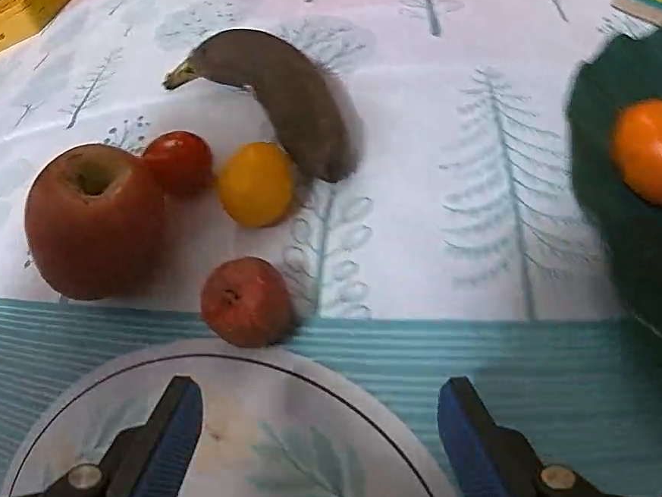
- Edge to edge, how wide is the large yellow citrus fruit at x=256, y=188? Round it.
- approx. 3 cm
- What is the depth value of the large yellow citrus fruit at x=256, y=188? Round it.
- approx. 18 cm
